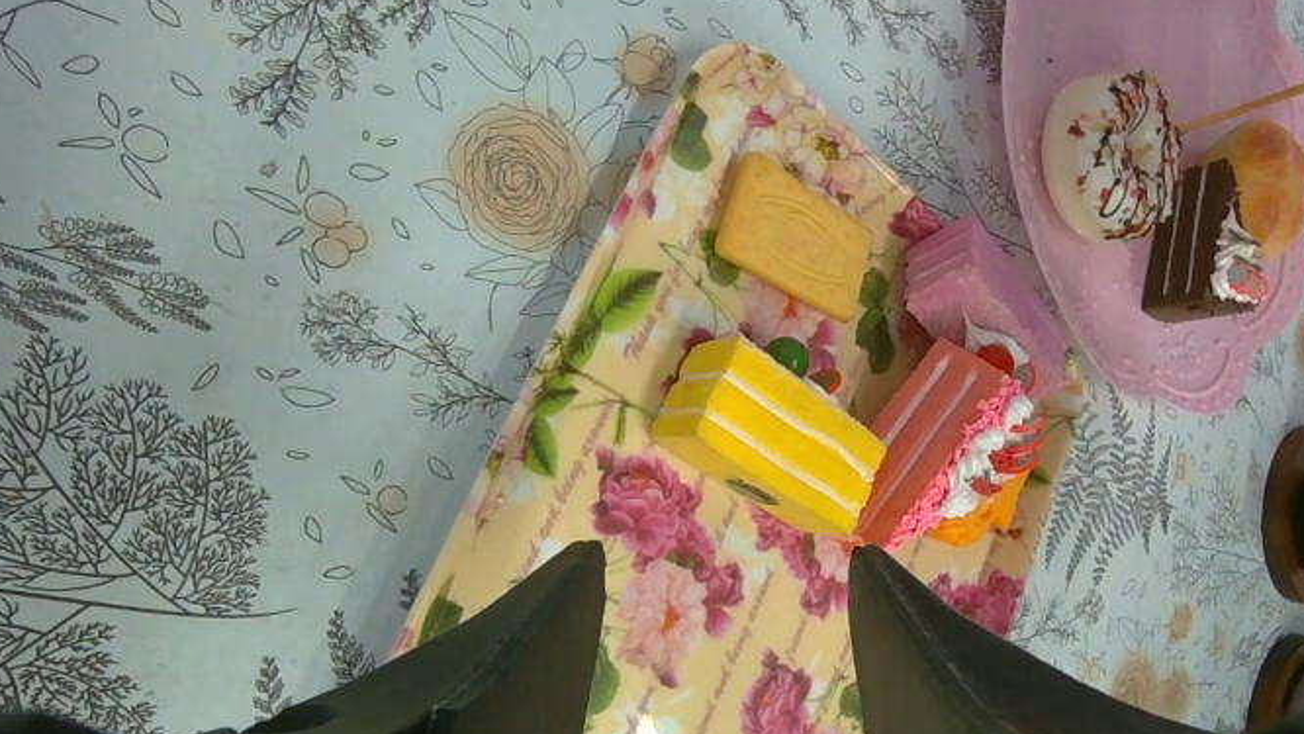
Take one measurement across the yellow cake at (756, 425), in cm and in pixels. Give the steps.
Actual span ≈ 6.8 cm
Edges: (677, 378), (870, 492)
Apparent span = sqrt((870 - 677)^2 + (492 - 378)^2) = 224 px
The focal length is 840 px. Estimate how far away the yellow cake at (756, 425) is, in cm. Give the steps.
Depth = focal length * actual span / apparent span = 840 * 6.8 / 224 = 25.5 cm
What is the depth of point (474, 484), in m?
0.208
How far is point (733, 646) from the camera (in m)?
0.266
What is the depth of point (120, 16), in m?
0.177
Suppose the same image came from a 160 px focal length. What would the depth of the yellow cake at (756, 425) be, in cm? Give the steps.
Depth = focal length * actual span / apparent span = 160 * 6.8 / 224 = 4.9 cm
